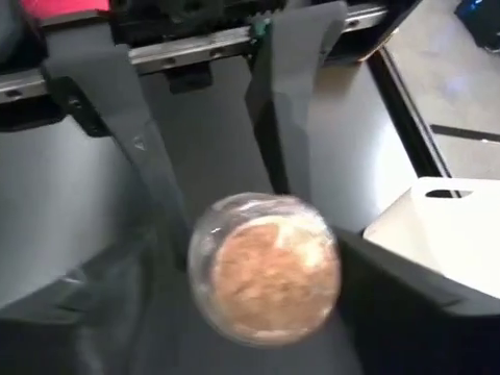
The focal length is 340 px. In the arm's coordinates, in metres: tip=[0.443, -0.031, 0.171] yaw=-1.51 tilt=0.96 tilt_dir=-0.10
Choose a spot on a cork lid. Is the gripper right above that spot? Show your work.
Cork lid: pixel (267, 265)
Spot straight below the gripper: (246, 243)
Offset right in the image ≈ -0.002 m
Offset up in the image ≈ -0.015 m
Image right, in the arm's axes = (cos(yaw), sin(yaw)) = (cos(-1.51), sin(-1.51)) = (0.061, -0.998)
Image up, in the arm's axes = (-sin(yaw), cos(yaw)) = (0.998, 0.061)
Move = offset right × image right + offset up × image up = -0.002 × (0.061, -0.998) + (-0.015) × (0.998, 0.061) = (-0.015, 0.001) m
New position = tip + move = (0.443, -0.031) + (-0.015, 0.001) = (0.428, -0.030) m
Length of the move = √((-0.015)² + 0.001²) = 0.015 m
Lined up (within 0.02 m)? 0.015 < 0.02, so yes
